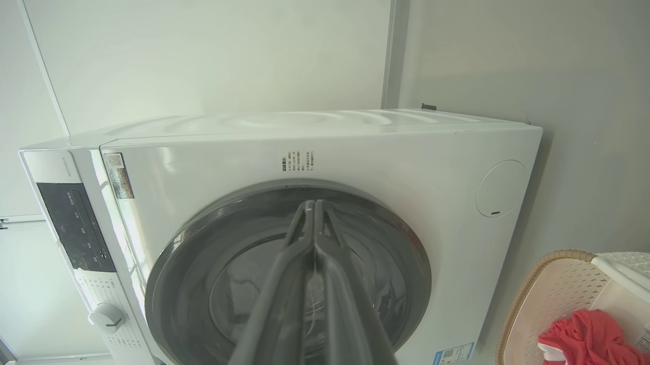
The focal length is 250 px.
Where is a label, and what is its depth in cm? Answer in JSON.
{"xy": [296, 161], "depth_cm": 38.6}
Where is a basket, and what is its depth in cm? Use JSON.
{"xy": [576, 280], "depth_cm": 33.8}
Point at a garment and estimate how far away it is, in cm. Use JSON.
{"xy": [583, 341], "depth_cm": 33.1}
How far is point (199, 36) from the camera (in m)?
0.803
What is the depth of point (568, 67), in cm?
40.7
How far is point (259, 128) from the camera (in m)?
0.425
